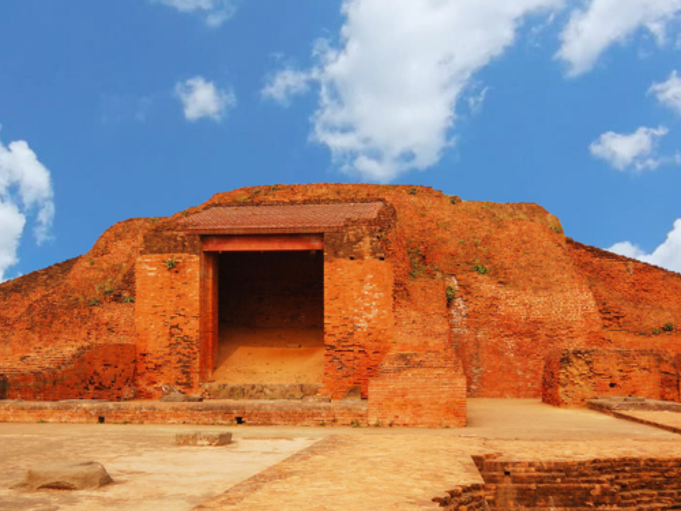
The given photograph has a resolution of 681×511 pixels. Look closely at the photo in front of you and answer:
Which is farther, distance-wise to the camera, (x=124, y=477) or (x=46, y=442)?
(x=46, y=442)

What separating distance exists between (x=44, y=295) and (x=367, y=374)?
502 inches

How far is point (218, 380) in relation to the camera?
55.2ft

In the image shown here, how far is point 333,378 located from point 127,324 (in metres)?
6.91

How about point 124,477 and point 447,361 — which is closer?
point 124,477

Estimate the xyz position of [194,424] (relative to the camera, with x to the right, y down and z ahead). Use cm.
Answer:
(-238, 274, 1207)

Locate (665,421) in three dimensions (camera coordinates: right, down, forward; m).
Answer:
(5.04, 2.58, 11.75)

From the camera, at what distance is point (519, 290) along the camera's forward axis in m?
20.5

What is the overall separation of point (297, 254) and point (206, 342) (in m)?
5.80

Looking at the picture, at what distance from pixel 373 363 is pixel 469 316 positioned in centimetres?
529

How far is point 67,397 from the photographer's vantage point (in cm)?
1499

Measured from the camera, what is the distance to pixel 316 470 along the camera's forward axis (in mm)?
6801

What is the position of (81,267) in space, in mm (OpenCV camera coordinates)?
(-8516, 403, 24308)

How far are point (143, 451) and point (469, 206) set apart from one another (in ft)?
62.0

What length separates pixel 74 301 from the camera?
21.7m

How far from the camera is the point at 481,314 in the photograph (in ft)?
65.3

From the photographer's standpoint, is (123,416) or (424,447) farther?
(123,416)

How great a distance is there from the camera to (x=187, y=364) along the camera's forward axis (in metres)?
16.4

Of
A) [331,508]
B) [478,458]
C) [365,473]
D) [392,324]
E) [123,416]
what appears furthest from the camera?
[392,324]

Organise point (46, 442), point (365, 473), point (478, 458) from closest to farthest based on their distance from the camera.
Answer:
1. point (365, 473)
2. point (478, 458)
3. point (46, 442)

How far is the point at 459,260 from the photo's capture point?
2189 cm

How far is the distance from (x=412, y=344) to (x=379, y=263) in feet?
6.68

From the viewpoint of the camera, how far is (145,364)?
16614 mm
